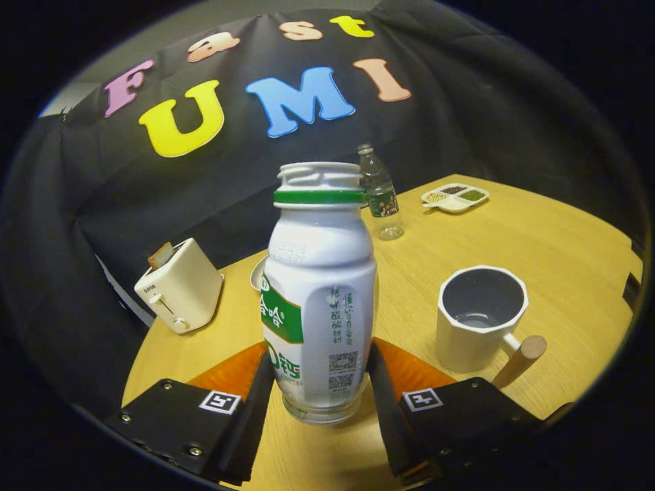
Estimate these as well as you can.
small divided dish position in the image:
(455, 196)
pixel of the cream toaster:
(181, 286)
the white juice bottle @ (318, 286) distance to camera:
8.0 cm
